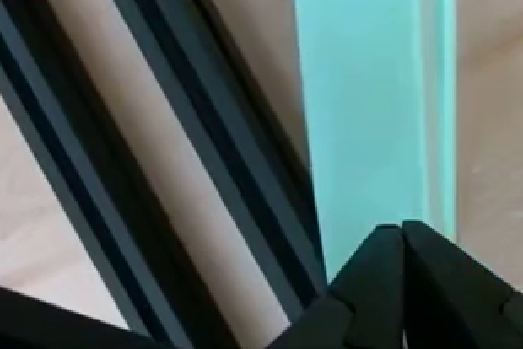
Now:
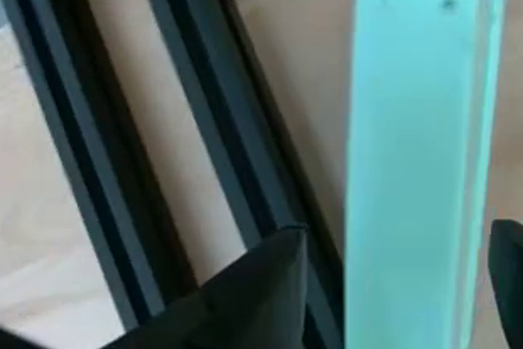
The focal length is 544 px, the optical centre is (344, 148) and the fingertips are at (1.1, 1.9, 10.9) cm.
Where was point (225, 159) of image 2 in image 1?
[185, 102]
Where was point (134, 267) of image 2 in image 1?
[109, 228]
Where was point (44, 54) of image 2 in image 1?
out of view
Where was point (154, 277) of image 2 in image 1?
[130, 232]
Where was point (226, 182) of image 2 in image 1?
[190, 127]
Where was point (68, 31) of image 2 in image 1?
out of view
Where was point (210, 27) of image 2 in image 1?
out of view
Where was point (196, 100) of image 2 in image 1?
[148, 46]
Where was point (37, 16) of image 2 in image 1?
out of view
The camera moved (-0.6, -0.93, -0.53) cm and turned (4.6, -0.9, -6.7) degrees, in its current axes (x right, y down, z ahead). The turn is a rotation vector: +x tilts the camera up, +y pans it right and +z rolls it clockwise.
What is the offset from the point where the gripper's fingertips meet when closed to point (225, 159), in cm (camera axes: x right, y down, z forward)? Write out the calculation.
Same point in image 1: (185, 102)
Lens distortion: small
Corrected for the turn = (185, 102) rotated by (-4.6, 0.9, 6.7) degrees = (199, 128)
Disparity in y = 128 - 159 = -31 px
Pixels from centre = 128 - 148 = -20 px
Depth = (focal length * move down - pixels from centre * move ahead) / disparity = (544 * (-0.93) - (-20) * (-0.53)) / (-31) = (-505.92 - 10.6) / (-31) = -516.52 / (-31) = 16.7 cm
Right of the camera = (x - centre x) * depth / focal length = (225 - 344) * 16.7 / 544 = -3.7 cm
Down from the camera = (y - centre y) * depth / focal length = (159 - 148) * 16.7 / 544 = 0.3 cm
Offset = (right, down, depth) - fingertips = (-3.7, 0.3, 16.7) - (1.1, 1.9, 10.9) = (-4.8, -1.6, 5.8) cm
Would closing now pinch that exact spot? no
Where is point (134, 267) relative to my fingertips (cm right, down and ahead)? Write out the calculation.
Same point in image 1: (109, 228)
Lens distortion: small
Corrected for the turn = (109, 228) rotated by (-4.6, 0.9, 6.7) degrees = (106, 245)
Disparity in x = 106 - 134 = -28 px
Pixels from centre = 106 - 344 = -238 px
Depth = (focal length * move right - pixels from centre * move ahead) / disparity = (544 * (-0.6) - (-238) * (-0.53)) / (-28) = (-326.4 - 126.14) / (-28) = -452.54 / (-28) = 16.2 cm
Right of the camera = (x - centre x) * depth / focal length = (134 - 344) * 16.2 / 544 = -6.3 cm
Down from the camera = (y - centre y) * depth / focal length = (267 - 148) * 16.2 / 544 = 3.5 cm
Offset = (right, down, depth) - fingertips = (-6.3, 3.5, 16.2) - (1.1, 1.9, 10.9) = (-7.4, 1.6, 5.3) cm
Would closing now pinch that exact spot? no
